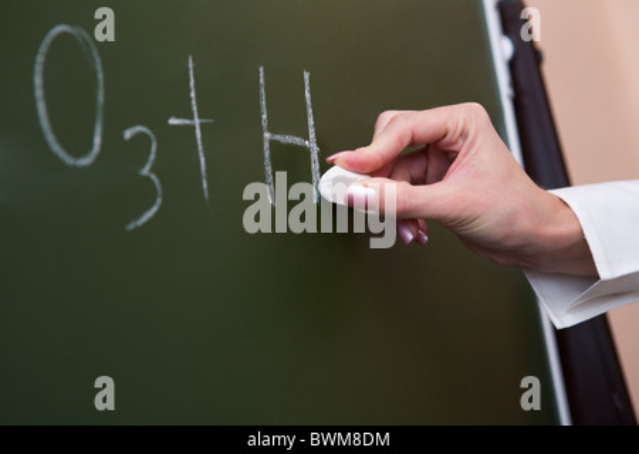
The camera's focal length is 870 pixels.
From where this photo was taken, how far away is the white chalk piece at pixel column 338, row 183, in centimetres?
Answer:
about 45.8 centimetres
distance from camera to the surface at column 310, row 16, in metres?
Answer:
about 0.520 metres
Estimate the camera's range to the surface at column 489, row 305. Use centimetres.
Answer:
about 64.9 centimetres
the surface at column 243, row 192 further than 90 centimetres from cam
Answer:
no
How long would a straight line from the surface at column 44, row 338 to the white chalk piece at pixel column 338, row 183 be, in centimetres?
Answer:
about 16.7 centimetres
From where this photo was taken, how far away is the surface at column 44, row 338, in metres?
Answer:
about 0.381 metres
